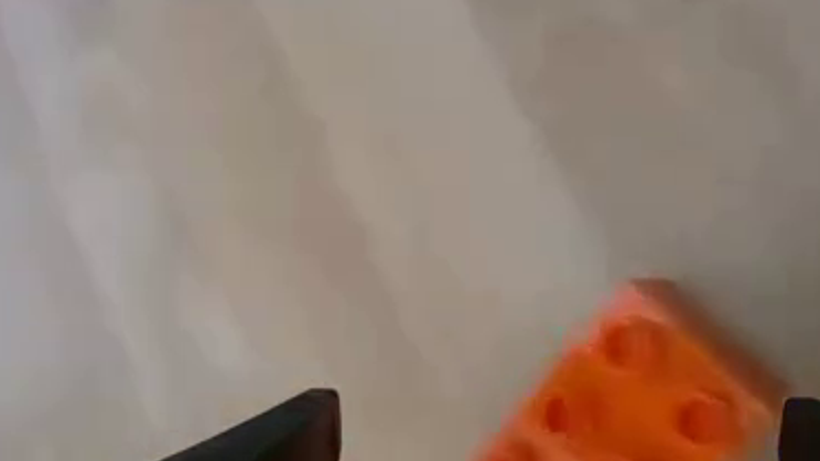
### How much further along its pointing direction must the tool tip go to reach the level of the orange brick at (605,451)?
That'd be 1.3 cm.

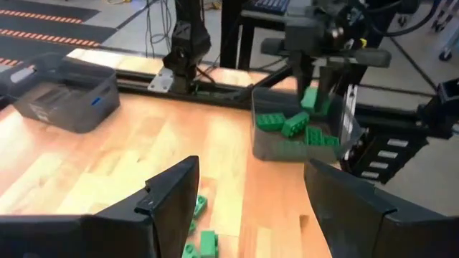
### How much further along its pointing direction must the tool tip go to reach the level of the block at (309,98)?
That'd be 28.4 cm.

